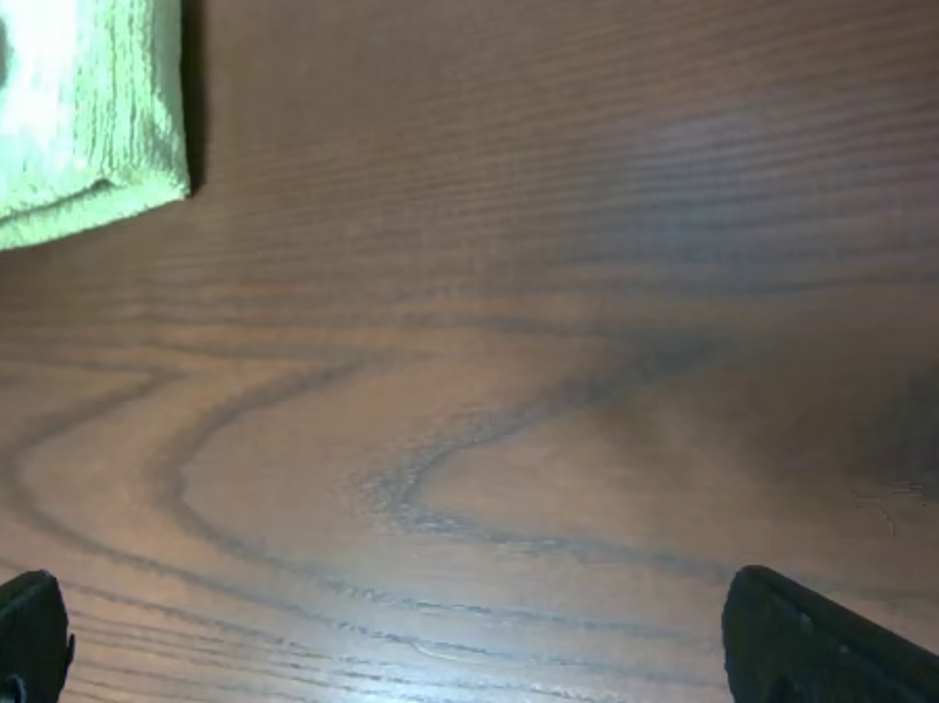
Up or down from the gripper's aim in the wrist cam: how far to the cloth at (40,155), in centimetres? A rough figure will do. -> up: 4 centimeters
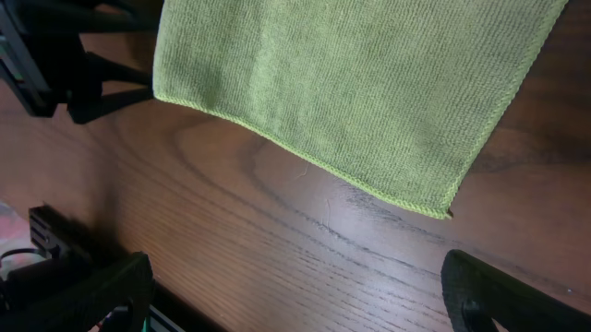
Up or down from the gripper's aim in the wrist cam: how far to the green cloth at (374,82), in centimetres? A rough figure will do. -> up: 4 centimeters
